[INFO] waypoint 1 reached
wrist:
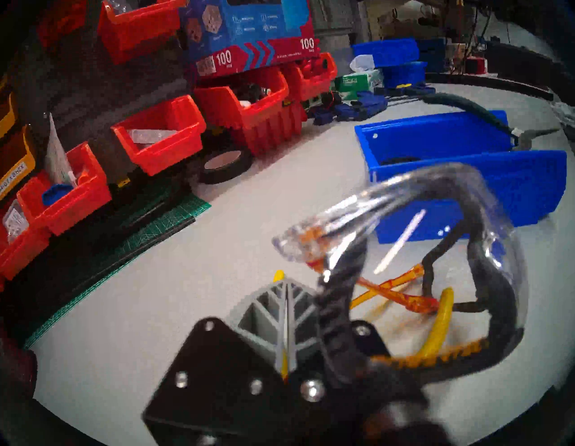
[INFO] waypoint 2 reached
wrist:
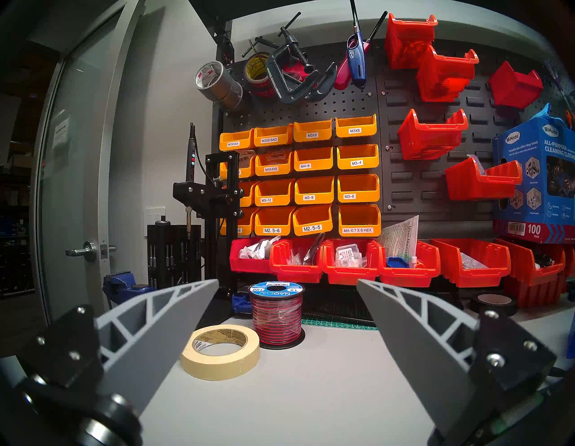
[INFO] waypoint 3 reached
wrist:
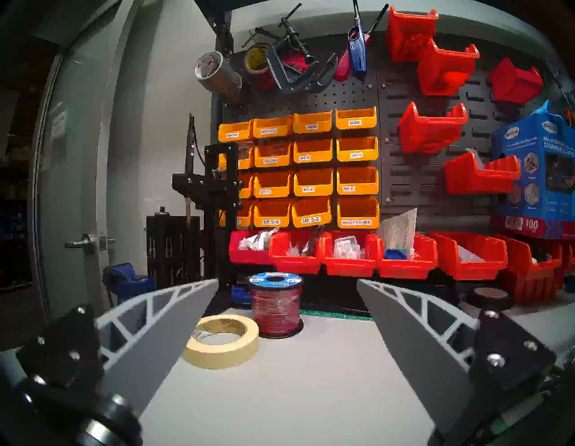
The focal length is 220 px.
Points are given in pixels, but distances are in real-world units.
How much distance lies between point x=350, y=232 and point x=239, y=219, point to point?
28 centimetres.
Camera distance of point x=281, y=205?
55 centimetres.
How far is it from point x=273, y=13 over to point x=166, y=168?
74 centimetres.
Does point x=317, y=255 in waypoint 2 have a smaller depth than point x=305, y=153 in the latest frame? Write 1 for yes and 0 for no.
1
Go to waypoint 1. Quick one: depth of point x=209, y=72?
32 centimetres.
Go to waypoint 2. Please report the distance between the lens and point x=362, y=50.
43 centimetres.
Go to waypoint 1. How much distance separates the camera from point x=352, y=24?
63 centimetres.
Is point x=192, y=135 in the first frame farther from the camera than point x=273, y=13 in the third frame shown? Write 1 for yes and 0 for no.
0
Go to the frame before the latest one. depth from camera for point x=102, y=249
79 centimetres.
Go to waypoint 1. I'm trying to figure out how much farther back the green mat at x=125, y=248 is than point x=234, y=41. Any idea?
5 centimetres.
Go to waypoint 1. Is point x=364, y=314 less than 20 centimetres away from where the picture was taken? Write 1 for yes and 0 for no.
1
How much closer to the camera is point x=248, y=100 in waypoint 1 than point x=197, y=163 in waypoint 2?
43 centimetres.
